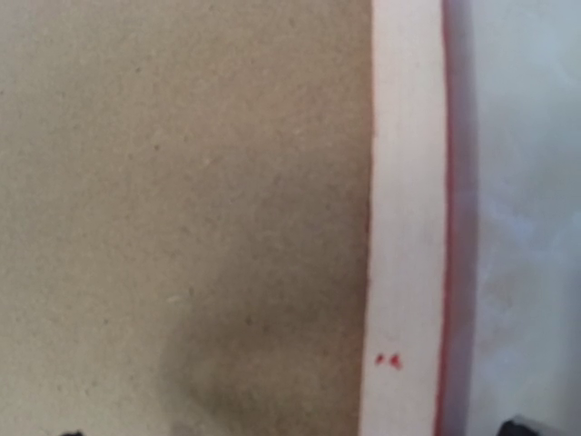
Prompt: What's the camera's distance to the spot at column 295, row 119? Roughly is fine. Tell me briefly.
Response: Depth: 12 centimetres.

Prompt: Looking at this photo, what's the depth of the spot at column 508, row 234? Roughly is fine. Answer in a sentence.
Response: That's 10 centimetres.

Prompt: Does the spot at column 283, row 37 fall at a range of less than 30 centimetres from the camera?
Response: Yes.

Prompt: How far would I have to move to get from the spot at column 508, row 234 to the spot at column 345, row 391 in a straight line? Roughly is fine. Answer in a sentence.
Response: It comes to 6 centimetres.

